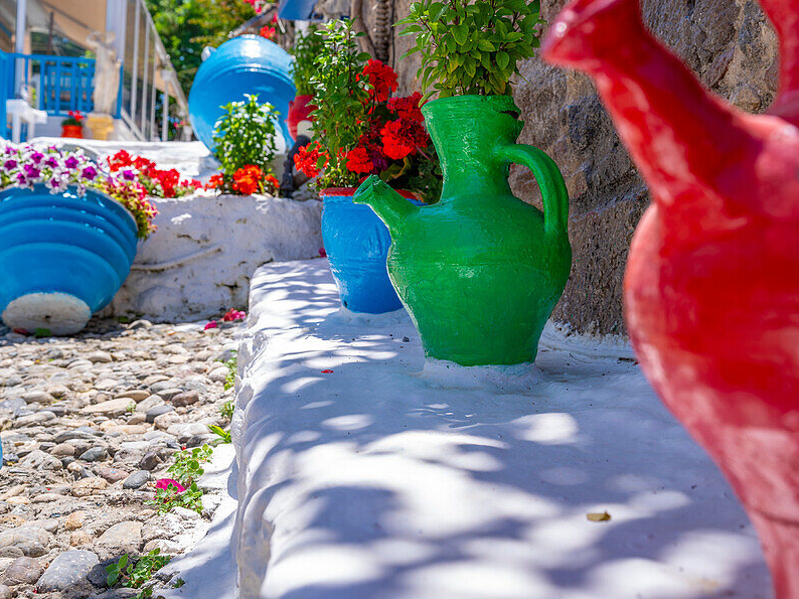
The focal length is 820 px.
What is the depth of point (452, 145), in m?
1.108
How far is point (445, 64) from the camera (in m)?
1.132
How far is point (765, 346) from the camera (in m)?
0.505
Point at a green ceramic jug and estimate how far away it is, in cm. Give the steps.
Location: (478, 238)
Edges: (471, 96), (482, 364)
Size in pixels = √((482 − 471)² + (364 − 96)²) = 268 px
Actual size ≈ 34.2 cm
Distance from the camera = focal length × actual size ÷ size in pixels = 820 × 34.2 ÷ 268 = 104.6 cm
